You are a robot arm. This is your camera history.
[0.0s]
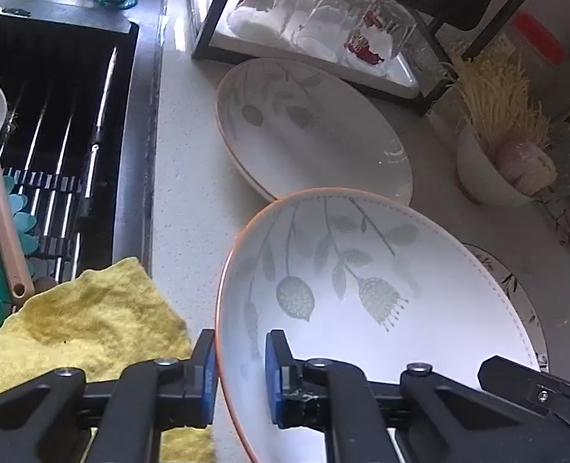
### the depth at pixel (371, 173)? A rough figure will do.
40 centimetres or so.

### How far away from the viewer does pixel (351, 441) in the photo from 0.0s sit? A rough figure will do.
Estimated at 7 centimetres.

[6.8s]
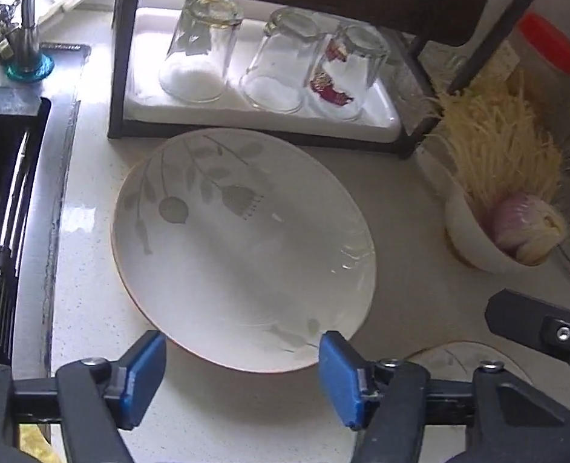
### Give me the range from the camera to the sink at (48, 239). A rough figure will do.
Depth: 28 centimetres.

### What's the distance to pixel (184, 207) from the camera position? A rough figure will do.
32 centimetres from the camera.

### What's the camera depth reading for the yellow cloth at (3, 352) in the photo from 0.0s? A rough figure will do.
Roughly 21 centimetres.

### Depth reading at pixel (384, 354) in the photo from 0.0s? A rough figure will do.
Around 22 centimetres.

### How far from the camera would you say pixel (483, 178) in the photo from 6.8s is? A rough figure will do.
About 34 centimetres from the camera.

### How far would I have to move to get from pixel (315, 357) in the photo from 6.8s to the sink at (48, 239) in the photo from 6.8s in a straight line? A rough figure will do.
My estimate is 19 centimetres.

